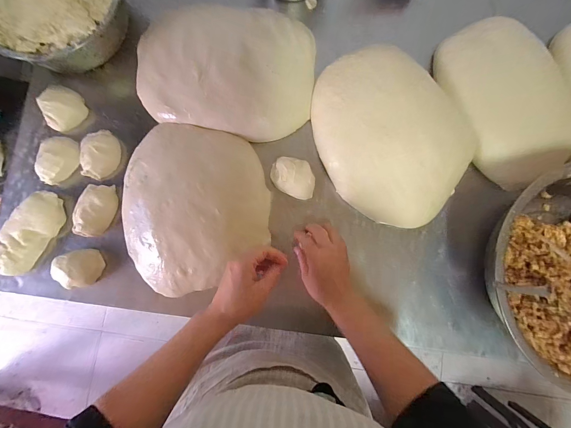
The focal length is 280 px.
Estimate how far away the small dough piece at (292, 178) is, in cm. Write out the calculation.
Opposite edges: (270, 178), (315, 178)
Real span ≈ 8.0 cm
Apparent span = 315 − 270 = 45 px
Distance = focal length × real span ÷ apparent span = 280 × 8.0 ÷ 45 = 49.8 cm
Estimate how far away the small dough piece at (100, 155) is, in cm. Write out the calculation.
Opposite edges: (101, 129), (101, 180)
Real span ≈ 8.9 cm
Apparent span = 180 − 129 = 51 px
Distance = focal length × real span ÷ apparent span = 280 × 8.9 ÷ 51 = 48.9 cm
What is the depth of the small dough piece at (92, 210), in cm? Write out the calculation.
Opposite edges: (93, 184), (93, 237)
Real span ≈ 8.9 cm
Apparent span = 237 − 184 = 53 px
Distance = focal length × real span ÷ apparent span = 280 × 8.9 ÷ 53 = 47.0 cm
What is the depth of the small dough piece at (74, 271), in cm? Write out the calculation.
Opposite edges: (50, 268), (105, 268)
Real span ≈ 9.1 cm
Apparent span = 105 − 50 = 55 px
Distance = focal length × real span ÷ apparent span = 280 × 9.1 ÷ 55 = 46.3 cm
